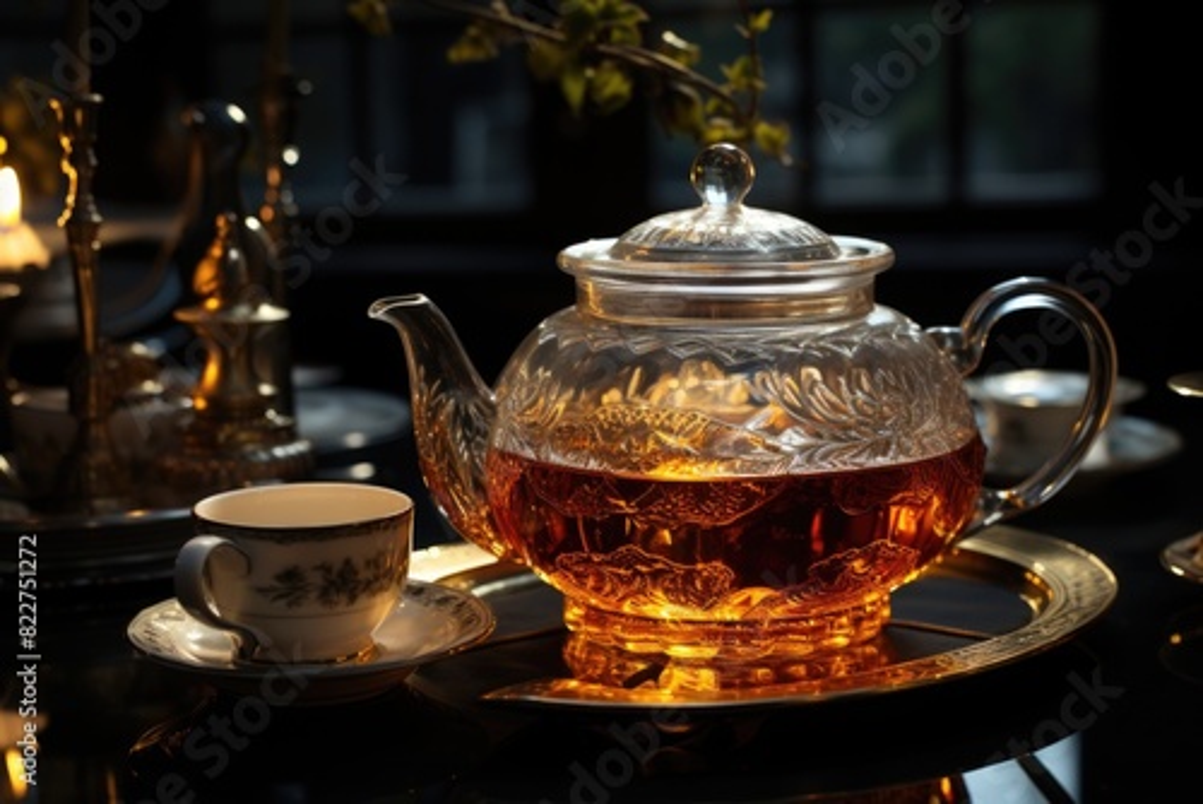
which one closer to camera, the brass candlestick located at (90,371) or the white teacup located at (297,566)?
The white teacup.
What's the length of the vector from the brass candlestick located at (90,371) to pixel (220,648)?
227 mm.
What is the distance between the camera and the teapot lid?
1129 mm.
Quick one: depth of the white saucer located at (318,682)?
1085 mm.
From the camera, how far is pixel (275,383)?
1403 mm.
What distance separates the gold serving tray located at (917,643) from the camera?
1161 mm.
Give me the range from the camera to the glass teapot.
1103 mm.
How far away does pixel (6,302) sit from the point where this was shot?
1414 mm.
